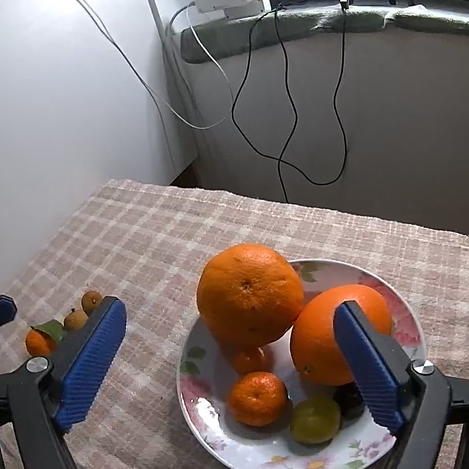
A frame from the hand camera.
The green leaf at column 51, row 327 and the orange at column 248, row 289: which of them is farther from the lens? The green leaf, by depth.
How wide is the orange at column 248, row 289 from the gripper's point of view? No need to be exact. I'd put it at 70 mm.
